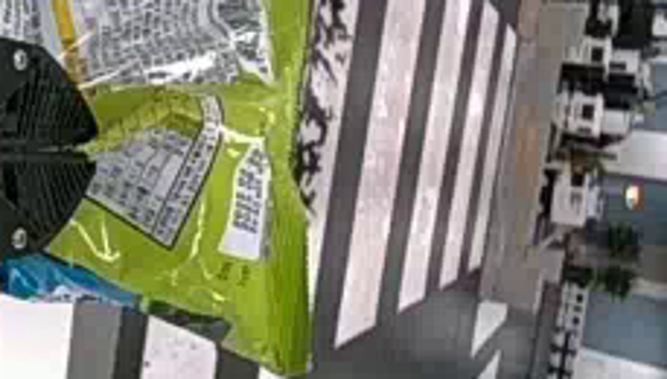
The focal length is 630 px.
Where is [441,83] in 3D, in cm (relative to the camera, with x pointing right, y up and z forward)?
(69.2, 69.7, 412.4)

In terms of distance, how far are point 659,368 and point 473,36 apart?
1120.9cm

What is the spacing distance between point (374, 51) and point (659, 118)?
12.268 metres

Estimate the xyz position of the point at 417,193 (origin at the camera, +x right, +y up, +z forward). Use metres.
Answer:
(0.526, -0.022, 4.063)

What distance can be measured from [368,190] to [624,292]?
38.747ft

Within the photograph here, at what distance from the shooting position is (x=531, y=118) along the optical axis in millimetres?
6830

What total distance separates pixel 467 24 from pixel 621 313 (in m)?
11.044

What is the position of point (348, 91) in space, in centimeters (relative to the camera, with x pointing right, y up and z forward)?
(6.1, 44.7, 286.4)

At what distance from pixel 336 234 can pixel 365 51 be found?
0.874m

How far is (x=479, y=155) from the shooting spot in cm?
545.0

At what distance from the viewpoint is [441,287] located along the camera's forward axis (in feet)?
16.535

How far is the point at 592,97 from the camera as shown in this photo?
8508 millimetres

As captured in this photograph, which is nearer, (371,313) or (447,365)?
(371,313)

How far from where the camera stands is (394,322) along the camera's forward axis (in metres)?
4.108

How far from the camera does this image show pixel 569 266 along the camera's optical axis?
1391.6cm

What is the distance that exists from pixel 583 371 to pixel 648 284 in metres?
2.242

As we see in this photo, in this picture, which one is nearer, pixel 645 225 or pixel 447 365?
pixel 447 365

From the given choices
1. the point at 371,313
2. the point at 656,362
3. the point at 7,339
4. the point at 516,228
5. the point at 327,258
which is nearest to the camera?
the point at 7,339

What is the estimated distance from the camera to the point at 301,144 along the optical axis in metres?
2.551

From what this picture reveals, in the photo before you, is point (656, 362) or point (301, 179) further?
point (656, 362)

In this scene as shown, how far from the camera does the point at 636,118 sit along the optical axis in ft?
30.557

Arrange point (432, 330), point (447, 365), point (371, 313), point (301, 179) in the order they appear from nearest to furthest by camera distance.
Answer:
point (301, 179) → point (371, 313) → point (432, 330) → point (447, 365)

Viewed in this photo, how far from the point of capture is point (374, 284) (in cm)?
361.1
